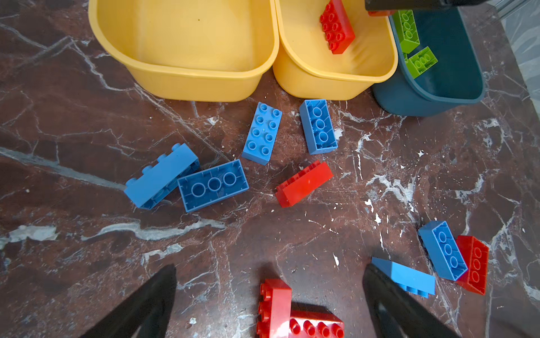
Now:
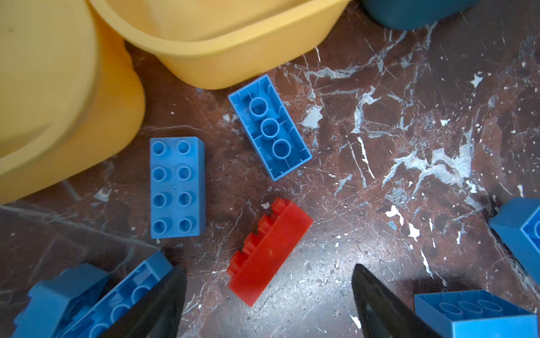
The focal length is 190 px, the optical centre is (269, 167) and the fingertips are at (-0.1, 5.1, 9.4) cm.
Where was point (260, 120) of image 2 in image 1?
[316, 119]
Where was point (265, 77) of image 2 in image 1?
[323, 100]
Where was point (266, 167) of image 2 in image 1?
[311, 144]
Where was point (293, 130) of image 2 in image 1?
[331, 131]
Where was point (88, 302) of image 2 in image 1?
[190, 171]
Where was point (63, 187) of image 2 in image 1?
[191, 106]
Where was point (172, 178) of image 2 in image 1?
[265, 125]
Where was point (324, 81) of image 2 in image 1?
[347, 119]
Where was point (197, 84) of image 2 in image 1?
[286, 88]
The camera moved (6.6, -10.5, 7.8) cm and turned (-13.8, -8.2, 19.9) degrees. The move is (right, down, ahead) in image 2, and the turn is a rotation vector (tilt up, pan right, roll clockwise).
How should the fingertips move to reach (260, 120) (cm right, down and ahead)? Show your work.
In image 1: (316, 119)
Lens distortion: small
With the camera's turn undone = (316, 119) rotated by (13.8, 8.2, -19.9) degrees = (321, 42)
Parallax in y = 42 - 120 = -78 px
Pixels from centre = 42 - 167 = -125 px
Depth = (focal length · move down - pixels from centre · move ahead) / parallax = (190 · (-10.5) - (-125) · 7.8) / (-78) = (-1995 - (-975)) / (-78) = -1020 / (-78) = 13.1 cm
Right of the camera = (x - centre x) · depth / focal length = (260 - 269) · 13.1 / 190 = -0.6 cm
Down from the camera = (y - centre y) · depth / focal length = (120 - 167) · 13.1 / 190 = -3.2 cm
Offset = (right, down, depth) - fingertips = (-0.6, -3.2, 13.1) - (-0.1, 5.1, 9.4) = (-0.5, -8.3, 3.7) cm
Between the fingers? no
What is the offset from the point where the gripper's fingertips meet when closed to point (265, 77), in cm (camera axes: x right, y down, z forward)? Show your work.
In image 1: (323, 100)
Lens distortion: small
With the camera's turn undone = (323, 100) rotated by (13.8, 8.2, -19.9) degrees = (323, 15)
Parallax in y = 15 - 77 = -62 px
Pixels from centre = 15 - 167 = -152 px
Depth = (focal length · move down - pixels from centre · move ahead) / parallax = (190 · (-10.5) - (-152) · 7.8) / (-62) = (-1995 - (-1185.6)) / (-62) = -809.4 / (-62) = 13.1 cm
Right of the camera ≈ -0.3 cm
Down from the camera ≈ -5.8 cm
Offset = (right, down, depth) - fingertips = (-0.3, -5.8, 13.1) - (-0.1, 5.1, 9.4) = (-0.2, -10.9, 3.7) cm
Between the fingers? no
